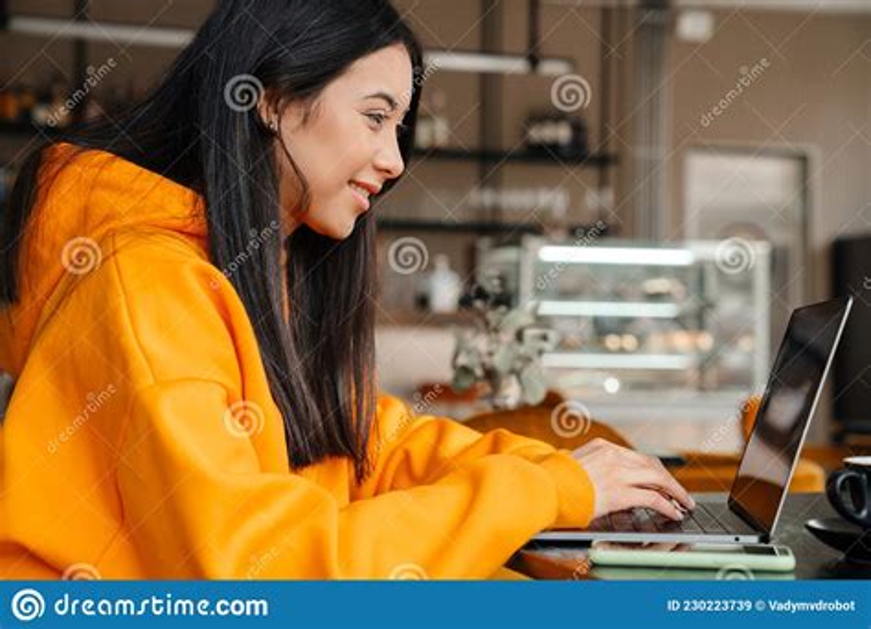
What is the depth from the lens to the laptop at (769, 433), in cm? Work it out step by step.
Edges: (564, 544), (850, 296)
True size across the view ~ 36.8 cm
Size in pixels = sqrt((850 - 564)**2 + (544 - 296)**2) = 379 px
Focal length ~ 1150 px
Depth = focal length * true size / size in pixels = 1150 * 36.8 / 379 = 111.7 cm
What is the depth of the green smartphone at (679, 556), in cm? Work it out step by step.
Edges: (589, 554), (795, 559)
True size across the view ~ 17.1 cm
Size in pixels = sqrt((795 - 589)**2 + (559 - 554)**2) = 206 px
Depth = focal length * true size / size in pixels = 1150 * 17.1 / 206 = 95.5 cm
